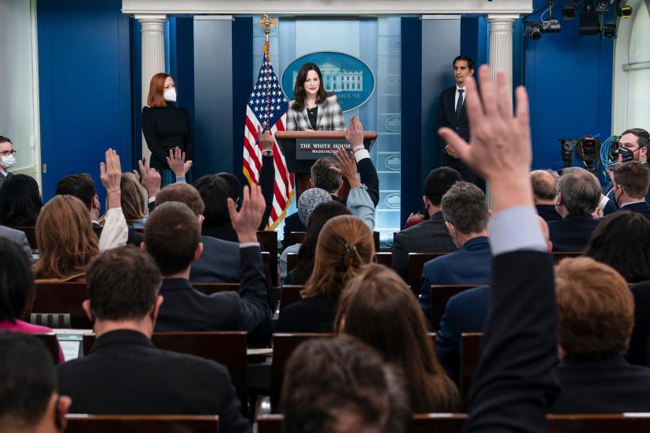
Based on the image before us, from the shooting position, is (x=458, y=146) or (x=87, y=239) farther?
(x=87, y=239)

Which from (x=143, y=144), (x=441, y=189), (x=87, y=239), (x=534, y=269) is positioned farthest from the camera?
(x=143, y=144)

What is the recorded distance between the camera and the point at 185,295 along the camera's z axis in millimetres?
2975

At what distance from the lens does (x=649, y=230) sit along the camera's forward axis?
343 cm

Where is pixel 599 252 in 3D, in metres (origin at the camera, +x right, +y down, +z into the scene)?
(1.08, 0.14, 3.53)

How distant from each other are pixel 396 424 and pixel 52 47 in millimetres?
10322

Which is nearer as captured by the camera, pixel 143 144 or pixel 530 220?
pixel 530 220

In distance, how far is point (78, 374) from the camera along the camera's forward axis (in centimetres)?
207

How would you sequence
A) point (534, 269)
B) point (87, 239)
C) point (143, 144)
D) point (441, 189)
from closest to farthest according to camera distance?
point (534, 269), point (87, 239), point (441, 189), point (143, 144)

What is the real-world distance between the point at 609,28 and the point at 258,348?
24.4 feet

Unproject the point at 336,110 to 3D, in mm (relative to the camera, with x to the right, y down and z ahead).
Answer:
(100, -966, 8127)

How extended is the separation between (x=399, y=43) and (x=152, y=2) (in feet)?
9.71

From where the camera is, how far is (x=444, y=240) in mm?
4635

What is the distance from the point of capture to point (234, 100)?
10170 millimetres

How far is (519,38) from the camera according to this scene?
1084 cm

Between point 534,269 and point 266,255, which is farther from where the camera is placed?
point 266,255

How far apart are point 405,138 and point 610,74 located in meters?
2.80

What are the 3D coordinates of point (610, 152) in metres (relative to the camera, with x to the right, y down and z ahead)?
(2.67, -0.60, 8.39)

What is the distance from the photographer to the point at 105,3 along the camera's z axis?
10.6 meters

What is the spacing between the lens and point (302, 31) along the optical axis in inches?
415

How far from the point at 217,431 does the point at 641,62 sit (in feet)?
32.3

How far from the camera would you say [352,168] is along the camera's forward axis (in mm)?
5074

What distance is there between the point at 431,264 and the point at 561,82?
778 centimetres
